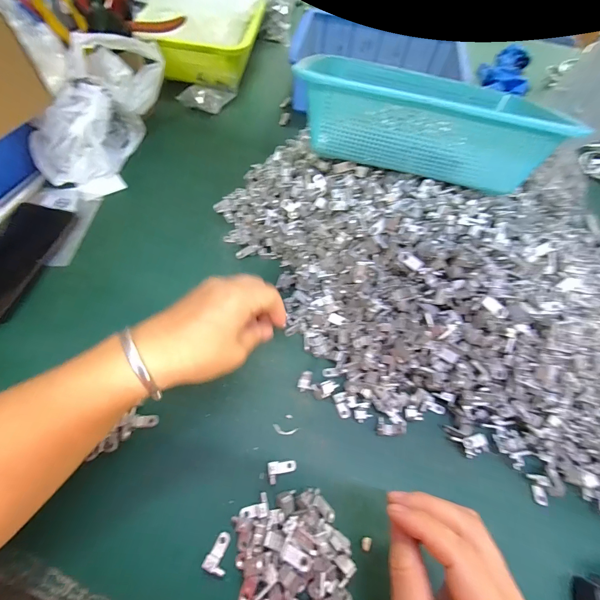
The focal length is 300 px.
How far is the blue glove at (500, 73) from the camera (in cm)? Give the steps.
Endpoints: (478, 69), (525, 69)
Actual size ≈ 10.2 cm
Apparent size = 525 - 478 = 47 px
Distance = focal length · actual size / apparent size = 300 · 10.2 / 47 = 65.1 cm
